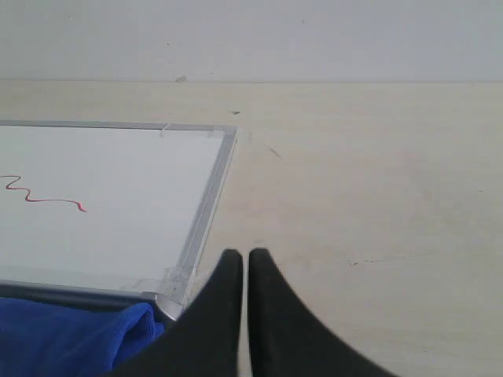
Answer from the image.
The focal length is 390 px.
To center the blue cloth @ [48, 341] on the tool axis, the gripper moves 14 centimeters left and 13 centimeters down.
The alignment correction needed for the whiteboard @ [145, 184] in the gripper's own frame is 12 centimeters left and 10 centimeters down.
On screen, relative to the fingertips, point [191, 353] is lower.
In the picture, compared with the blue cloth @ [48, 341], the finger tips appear higher.
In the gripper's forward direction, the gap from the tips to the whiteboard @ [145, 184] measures 31 centimeters.
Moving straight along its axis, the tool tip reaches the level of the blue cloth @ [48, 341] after 11 centimeters.
